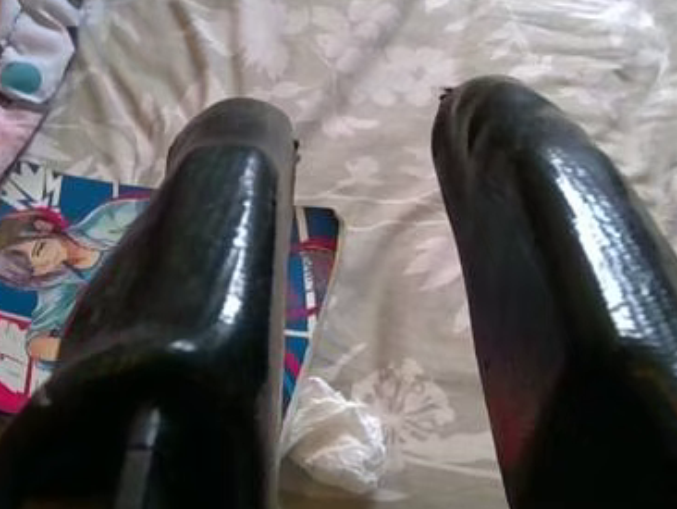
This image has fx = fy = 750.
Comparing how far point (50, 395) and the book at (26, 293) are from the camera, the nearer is point (50, 395).
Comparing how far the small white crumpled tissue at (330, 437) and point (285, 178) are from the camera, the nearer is point (285, 178).
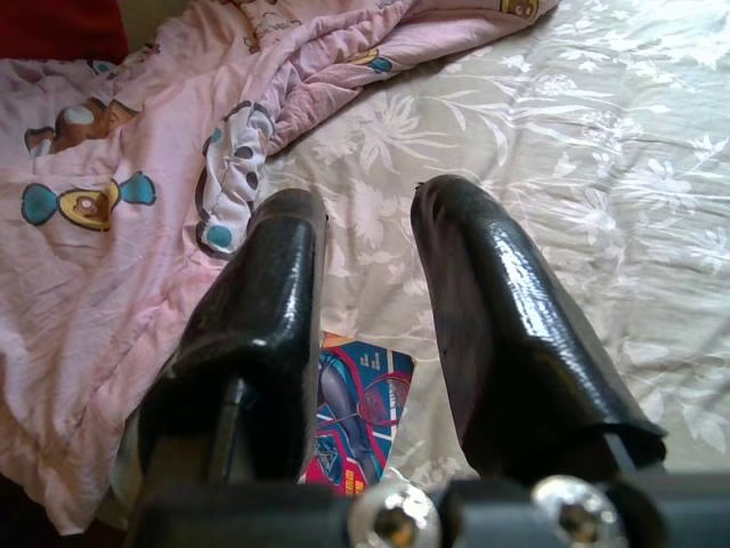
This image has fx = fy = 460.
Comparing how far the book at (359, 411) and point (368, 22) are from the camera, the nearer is the book at (359, 411).
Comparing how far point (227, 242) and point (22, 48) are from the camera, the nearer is point (227, 242).
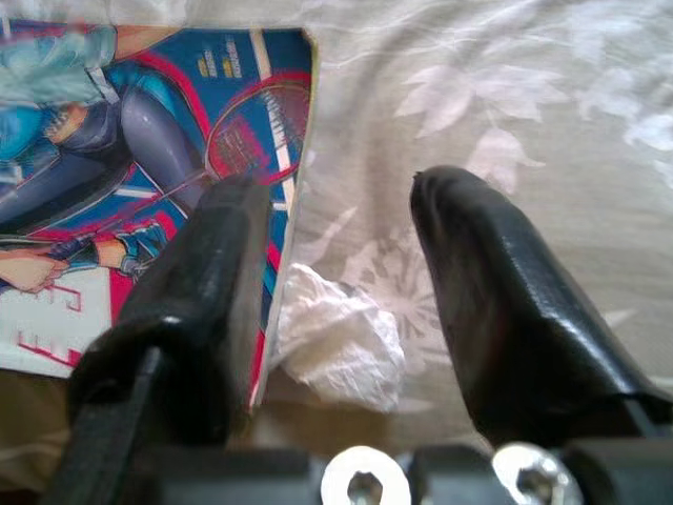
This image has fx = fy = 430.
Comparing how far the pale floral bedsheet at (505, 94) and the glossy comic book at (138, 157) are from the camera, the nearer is the glossy comic book.
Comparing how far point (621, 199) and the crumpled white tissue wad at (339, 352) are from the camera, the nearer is the crumpled white tissue wad at (339, 352).
